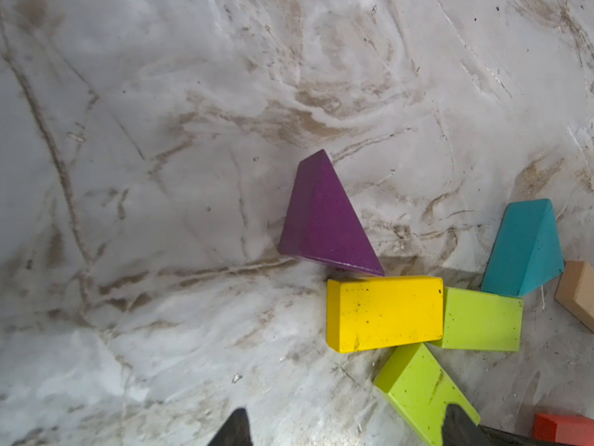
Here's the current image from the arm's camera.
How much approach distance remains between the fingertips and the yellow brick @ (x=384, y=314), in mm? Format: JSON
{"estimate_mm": 69}
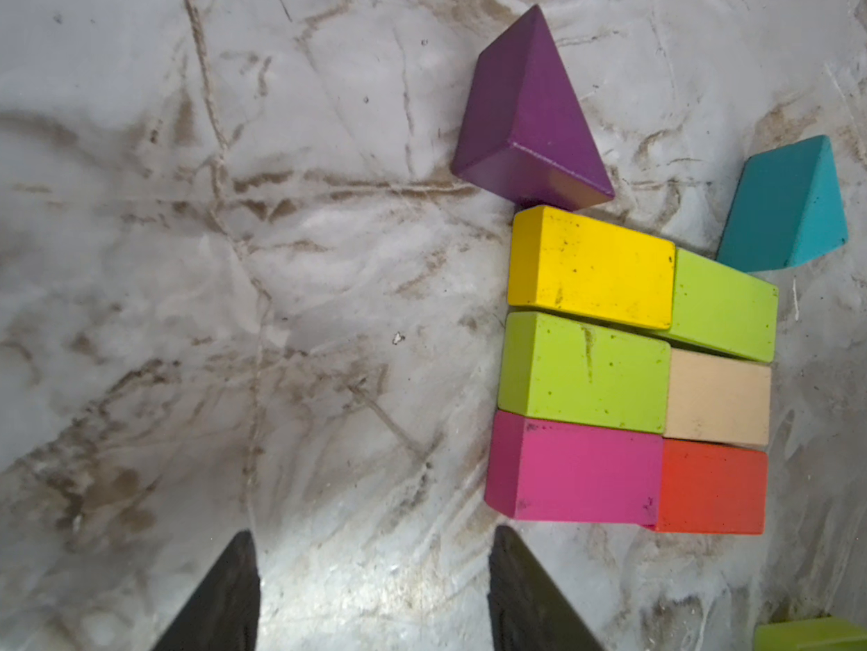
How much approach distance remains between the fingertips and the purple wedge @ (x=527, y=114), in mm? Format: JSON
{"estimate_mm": 71}
